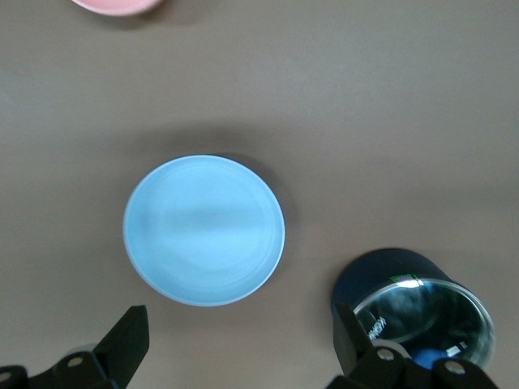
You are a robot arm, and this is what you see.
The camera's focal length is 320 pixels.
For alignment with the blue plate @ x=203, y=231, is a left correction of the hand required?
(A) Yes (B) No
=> (A) Yes
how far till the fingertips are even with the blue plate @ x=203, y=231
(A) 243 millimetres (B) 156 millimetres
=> (A) 243 millimetres
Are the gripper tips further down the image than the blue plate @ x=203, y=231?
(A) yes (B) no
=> (A) yes
